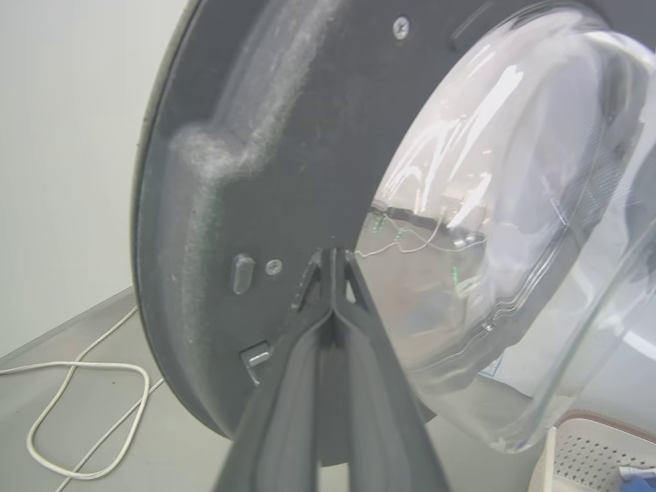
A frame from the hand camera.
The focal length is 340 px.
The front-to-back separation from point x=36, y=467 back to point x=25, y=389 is 13.8 centimeters.
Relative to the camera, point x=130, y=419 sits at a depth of 63.9 centimeters.
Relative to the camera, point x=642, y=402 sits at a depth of 47.2 centimeters.
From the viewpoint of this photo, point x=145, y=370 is 72.4 centimeters away.
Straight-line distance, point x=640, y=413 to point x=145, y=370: 90.7 centimeters.
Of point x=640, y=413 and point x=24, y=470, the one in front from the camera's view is point x=640, y=413.
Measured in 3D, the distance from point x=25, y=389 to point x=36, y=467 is 20.8 centimeters.
